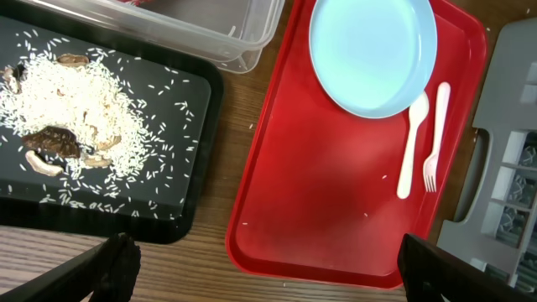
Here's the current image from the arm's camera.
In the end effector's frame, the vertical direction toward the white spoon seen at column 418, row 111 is down.
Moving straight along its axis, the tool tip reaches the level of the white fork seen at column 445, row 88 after 0.314 m.
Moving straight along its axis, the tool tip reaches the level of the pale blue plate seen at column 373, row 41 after 0.305 m.
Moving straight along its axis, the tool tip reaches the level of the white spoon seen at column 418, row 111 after 0.292 m.
